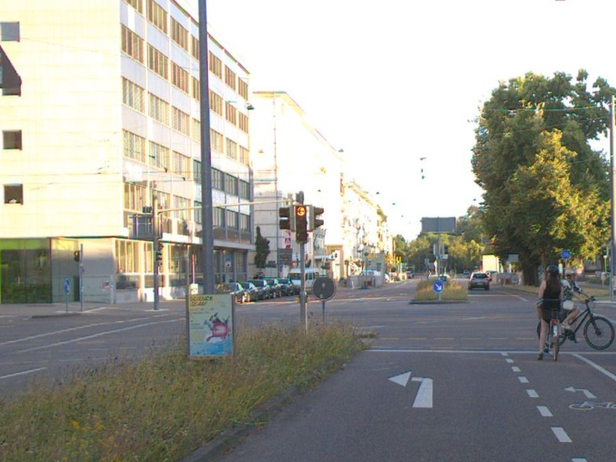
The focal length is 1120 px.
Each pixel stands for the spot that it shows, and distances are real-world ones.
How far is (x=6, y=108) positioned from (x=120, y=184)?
342 inches

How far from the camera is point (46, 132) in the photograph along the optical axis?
74854mm

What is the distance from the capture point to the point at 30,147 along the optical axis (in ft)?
246

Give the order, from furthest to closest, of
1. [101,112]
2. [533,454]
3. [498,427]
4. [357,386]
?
1. [101,112]
2. [357,386]
3. [498,427]
4. [533,454]

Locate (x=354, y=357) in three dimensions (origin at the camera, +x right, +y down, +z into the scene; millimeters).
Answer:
(843, 2186, 20321)

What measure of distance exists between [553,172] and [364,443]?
224 feet

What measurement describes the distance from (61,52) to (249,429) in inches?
2642

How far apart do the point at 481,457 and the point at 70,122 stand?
223 ft

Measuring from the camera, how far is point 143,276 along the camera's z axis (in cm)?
8128

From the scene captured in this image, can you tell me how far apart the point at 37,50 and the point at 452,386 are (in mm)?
63927

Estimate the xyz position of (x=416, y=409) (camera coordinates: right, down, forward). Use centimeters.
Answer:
(124, 197, 1281)

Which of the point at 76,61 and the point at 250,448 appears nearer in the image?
the point at 250,448

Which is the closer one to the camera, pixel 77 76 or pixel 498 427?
pixel 498 427

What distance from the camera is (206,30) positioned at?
1683 centimetres

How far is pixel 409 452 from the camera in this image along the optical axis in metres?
9.70

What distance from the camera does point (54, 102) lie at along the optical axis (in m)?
74.8

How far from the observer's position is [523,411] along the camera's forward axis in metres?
12.5

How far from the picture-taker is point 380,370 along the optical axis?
58.7 feet

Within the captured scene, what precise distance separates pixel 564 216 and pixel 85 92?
3222cm

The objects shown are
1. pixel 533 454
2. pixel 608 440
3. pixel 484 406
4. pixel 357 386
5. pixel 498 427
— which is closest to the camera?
pixel 533 454

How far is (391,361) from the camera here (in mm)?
19795

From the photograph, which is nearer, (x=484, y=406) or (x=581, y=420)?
(x=581, y=420)

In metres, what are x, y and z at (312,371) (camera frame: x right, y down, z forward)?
(0.07, 1.94, 16.29)
